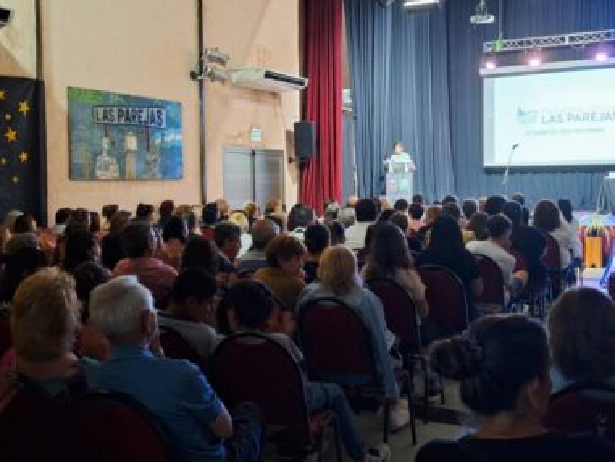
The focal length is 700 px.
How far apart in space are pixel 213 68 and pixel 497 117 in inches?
248

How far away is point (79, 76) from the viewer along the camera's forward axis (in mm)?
8474

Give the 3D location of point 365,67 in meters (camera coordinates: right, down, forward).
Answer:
(1.25, -3.56, 15.06)

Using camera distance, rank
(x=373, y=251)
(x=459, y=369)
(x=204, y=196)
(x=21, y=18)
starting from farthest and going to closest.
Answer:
(x=204, y=196) → (x=21, y=18) → (x=373, y=251) → (x=459, y=369)

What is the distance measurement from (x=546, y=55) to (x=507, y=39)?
1.13 metres

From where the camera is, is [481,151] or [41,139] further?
[481,151]

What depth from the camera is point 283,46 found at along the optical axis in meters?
12.8

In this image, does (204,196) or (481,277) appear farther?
(204,196)

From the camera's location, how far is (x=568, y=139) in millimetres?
13167

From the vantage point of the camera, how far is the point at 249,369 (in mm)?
2626

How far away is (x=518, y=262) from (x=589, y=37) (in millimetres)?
9577

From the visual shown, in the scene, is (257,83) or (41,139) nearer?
(41,139)

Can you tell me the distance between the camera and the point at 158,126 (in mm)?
9635

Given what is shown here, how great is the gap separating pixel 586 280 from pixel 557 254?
116 inches

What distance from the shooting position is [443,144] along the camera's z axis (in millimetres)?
14908

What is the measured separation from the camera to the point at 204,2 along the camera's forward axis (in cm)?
1048

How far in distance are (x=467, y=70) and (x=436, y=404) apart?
11.7 metres

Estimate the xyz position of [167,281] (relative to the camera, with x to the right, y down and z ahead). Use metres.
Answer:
(-0.76, 0.27, 3.74)

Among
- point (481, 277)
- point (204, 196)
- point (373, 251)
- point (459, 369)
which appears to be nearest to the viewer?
point (459, 369)

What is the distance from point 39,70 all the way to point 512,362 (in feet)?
25.0

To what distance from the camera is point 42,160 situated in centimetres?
796

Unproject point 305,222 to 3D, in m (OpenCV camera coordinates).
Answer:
(-0.02, -0.09, 6.64)

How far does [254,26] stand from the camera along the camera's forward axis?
1177cm
